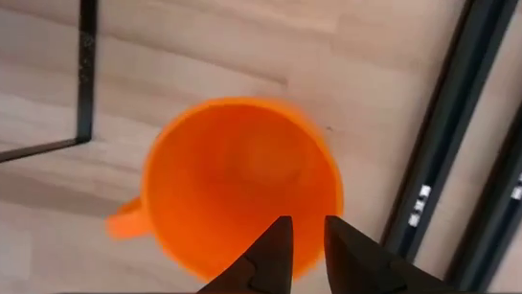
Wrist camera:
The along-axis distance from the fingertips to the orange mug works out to 11.1 centimeters.
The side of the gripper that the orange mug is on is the left.
